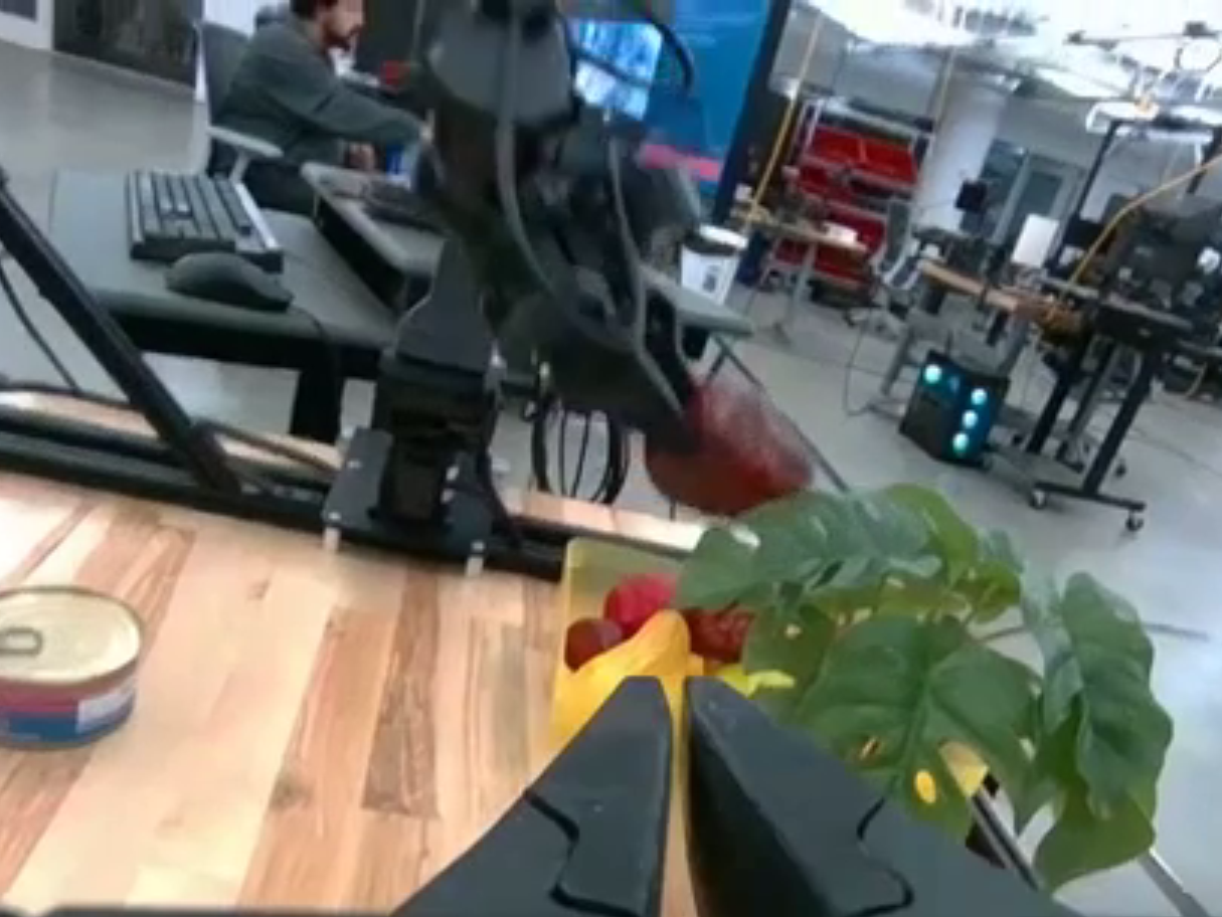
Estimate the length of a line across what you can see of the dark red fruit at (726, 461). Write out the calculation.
Actual size ≈ 7.1 cm
Edge pixels: (685, 503), (777, 411)
Apparent size = √((777 − 685)² + (503 − 411)²) = 130 px
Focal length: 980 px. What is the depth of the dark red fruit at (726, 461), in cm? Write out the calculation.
Distance = focal length × actual size / apparent size = 980 × 7.1 / 130 = 53.5 cm
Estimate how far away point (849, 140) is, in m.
5.461
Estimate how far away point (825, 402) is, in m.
5.164
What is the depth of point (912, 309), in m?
5.643
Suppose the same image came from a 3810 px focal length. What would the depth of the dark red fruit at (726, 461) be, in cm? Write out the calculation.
Distance = focal length × actual size / apparent size = 3810 × 7.1 / 130 = 208.1 cm
